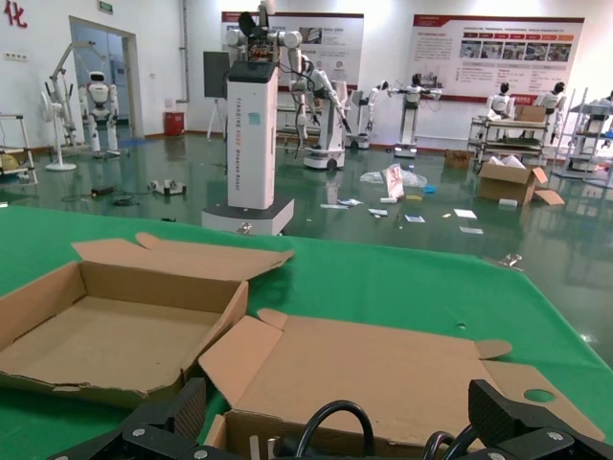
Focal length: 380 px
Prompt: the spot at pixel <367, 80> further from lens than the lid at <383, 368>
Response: Yes

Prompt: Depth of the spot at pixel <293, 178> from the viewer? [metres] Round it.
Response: 4.93 m

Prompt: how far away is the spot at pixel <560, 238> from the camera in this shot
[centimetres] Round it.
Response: 333 cm

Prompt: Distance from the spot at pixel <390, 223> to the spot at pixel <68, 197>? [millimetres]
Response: 3177 mm

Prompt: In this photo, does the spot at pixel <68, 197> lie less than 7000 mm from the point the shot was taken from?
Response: Yes

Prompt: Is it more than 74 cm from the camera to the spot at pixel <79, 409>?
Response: No

